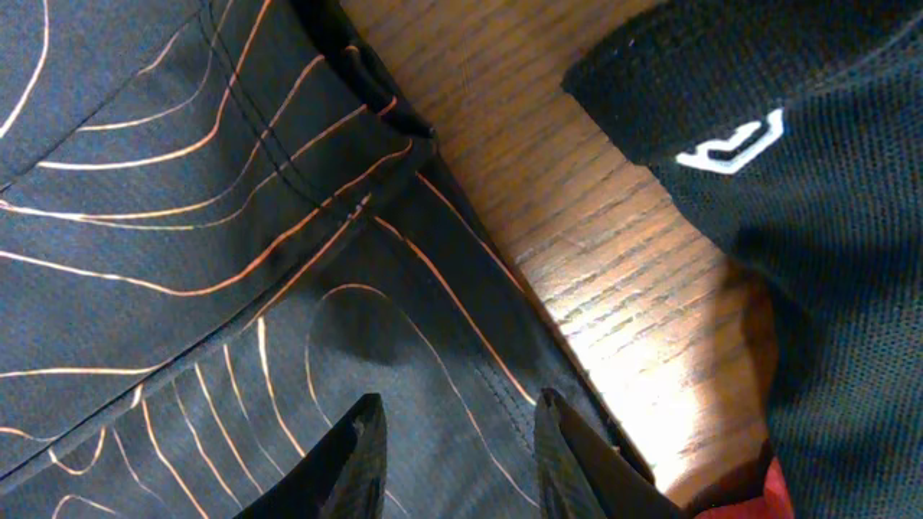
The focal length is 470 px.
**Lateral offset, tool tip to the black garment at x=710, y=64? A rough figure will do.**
right by 38mm

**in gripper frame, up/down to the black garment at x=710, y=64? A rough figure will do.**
up by 69mm

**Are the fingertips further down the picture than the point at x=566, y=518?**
no

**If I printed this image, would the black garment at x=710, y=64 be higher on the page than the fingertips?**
yes

